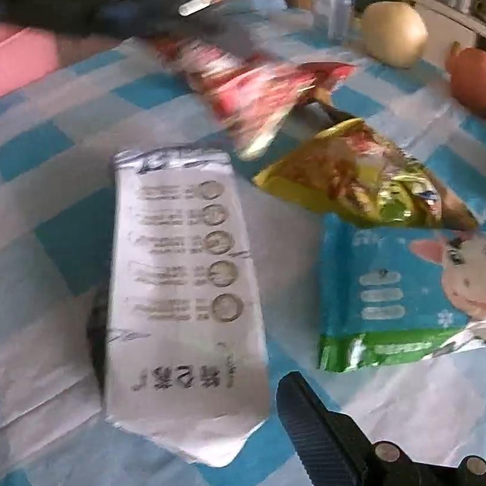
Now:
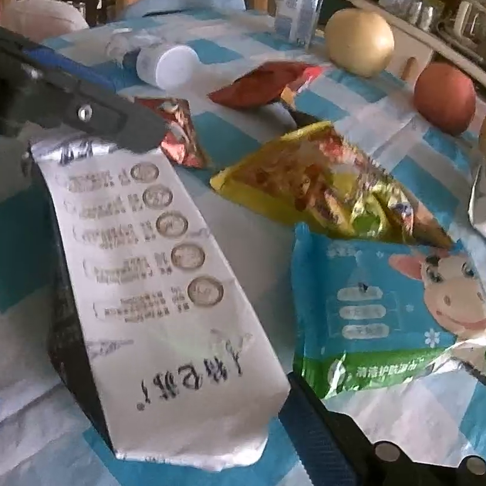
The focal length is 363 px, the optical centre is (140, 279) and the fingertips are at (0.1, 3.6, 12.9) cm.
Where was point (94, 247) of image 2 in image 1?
[144, 251]
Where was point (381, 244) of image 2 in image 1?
[406, 230]
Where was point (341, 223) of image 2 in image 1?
[369, 211]
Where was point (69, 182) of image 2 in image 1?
[140, 190]
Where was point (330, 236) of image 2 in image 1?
[357, 224]
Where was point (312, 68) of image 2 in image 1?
[342, 67]
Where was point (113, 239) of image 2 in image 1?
[163, 247]
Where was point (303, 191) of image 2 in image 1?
[334, 183]
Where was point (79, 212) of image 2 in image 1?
[140, 218]
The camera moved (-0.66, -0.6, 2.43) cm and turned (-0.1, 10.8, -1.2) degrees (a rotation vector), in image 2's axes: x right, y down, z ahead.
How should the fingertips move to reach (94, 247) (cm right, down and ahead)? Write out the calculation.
Same point in image 1: (144, 251)
Lens distortion: too large to triangulate
Depth ≈ 11.8 cm
Right of the camera = (x − centre x) × depth / focal length = (94 − 140) × 11.8 / 363 = -1.5 cm
Down from the camera = (y − centre y) × depth / focal length = (247 − 279) × 11.8 / 363 = -1.0 cm
Offset = (right, down, depth) − fingertips = (-1.5, -1.0, 11.8) − (0.1, 3.6, 12.9) = (-1.6, -4.6, -1.1) cm
Between the fingers? no
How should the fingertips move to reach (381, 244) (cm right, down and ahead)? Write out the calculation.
Same point in image 1: (406, 230)
Lens distortion: too large to triangulate
Depth ≈ 12.4 cm
Right of the camera ≈ 9.9 cm
Down from the camera ≈ -1.4 cm
Offset = (right, down, depth) − fingertips = (9.9, -1.4, 12.4) − (0.1, 3.6, 12.9) = (9.8, -5.0, -0.5) cm
Between the fingers? no
